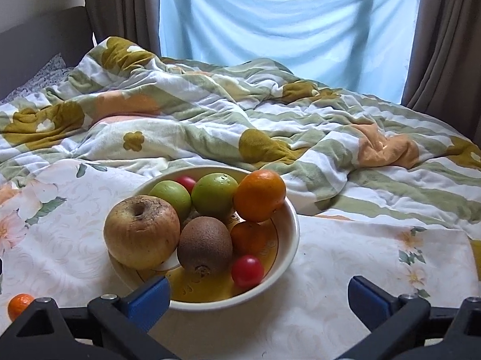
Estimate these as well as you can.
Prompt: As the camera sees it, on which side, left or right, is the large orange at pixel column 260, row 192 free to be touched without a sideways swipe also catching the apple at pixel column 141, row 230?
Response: Right.

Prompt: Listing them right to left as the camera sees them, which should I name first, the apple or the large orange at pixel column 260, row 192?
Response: The large orange.

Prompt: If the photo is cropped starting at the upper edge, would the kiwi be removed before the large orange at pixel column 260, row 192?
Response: No.

